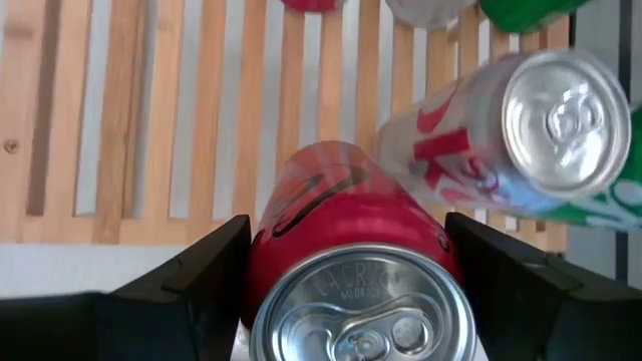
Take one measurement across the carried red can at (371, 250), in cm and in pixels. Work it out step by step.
Actual span ≈ 5.4 cm
Edges: (251, 250), (453, 250)
Span in pixels = 453 − 251 = 202 px
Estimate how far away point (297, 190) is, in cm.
10.4
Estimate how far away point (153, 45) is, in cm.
20.5
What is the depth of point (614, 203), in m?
0.153
